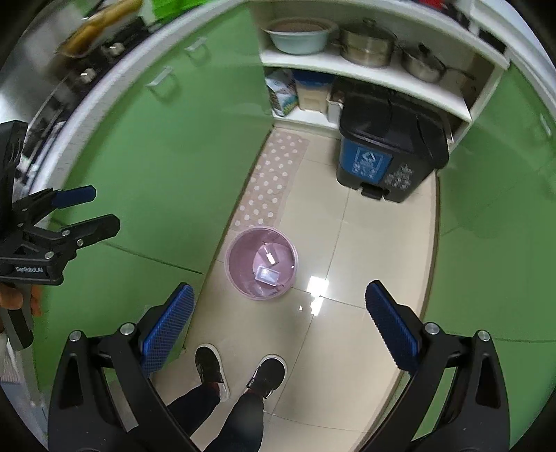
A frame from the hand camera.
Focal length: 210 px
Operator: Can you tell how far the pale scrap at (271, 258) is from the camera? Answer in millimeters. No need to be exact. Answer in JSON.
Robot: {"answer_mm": 774}
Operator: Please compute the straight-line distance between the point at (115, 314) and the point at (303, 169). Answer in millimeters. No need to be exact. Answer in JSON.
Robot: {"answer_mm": 943}
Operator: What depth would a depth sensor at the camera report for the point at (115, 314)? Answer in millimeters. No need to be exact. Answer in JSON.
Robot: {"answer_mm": 374}
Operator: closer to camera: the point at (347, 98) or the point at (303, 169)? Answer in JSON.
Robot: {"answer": "point at (347, 98)"}
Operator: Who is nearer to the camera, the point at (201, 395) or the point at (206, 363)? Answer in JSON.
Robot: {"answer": "point at (201, 395)"}
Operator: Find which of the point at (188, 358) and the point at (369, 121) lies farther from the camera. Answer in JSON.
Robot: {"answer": "point at (188, 358)"}
